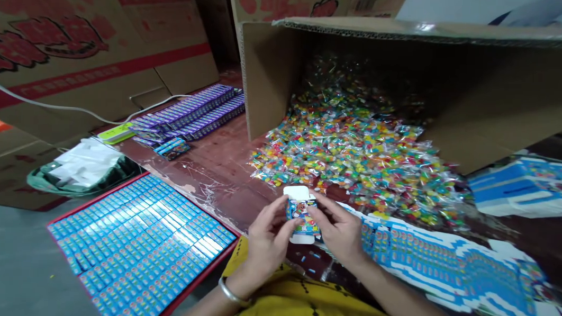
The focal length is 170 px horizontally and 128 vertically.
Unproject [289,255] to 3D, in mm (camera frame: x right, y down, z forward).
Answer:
(17, 262, 331)

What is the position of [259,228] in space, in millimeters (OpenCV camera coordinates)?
(-34, 146, 252)

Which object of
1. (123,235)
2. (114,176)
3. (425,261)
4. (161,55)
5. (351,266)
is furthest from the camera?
(114,176)

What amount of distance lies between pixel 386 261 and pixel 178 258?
1.745 ft

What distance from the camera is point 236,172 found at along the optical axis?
0.47 meters

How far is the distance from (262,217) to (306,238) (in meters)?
0.10

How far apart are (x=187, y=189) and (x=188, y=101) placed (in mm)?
398

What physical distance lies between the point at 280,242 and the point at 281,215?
0.06 meters

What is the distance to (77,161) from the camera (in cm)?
82.5

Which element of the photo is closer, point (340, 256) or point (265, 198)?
point (340, 256)

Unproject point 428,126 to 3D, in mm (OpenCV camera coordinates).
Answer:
(404, -113, 487)

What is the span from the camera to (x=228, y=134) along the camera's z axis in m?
0.59

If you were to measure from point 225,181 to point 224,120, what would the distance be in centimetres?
32.2

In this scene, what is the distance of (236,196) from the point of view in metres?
0.41

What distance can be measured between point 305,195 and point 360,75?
0.58 meters

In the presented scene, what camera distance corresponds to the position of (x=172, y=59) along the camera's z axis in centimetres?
64.3

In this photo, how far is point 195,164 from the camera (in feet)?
1.58

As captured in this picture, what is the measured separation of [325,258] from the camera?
32.7cm

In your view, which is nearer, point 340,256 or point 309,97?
point 340,256

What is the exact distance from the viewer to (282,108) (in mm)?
516

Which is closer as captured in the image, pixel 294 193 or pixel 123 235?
pixel 294 193

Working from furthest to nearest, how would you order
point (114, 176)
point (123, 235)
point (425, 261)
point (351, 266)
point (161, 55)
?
point (114, 176) → point (161, 55) → point (123, 235) → point (425, 261) → point (351, 266)

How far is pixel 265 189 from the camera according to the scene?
1.410ft
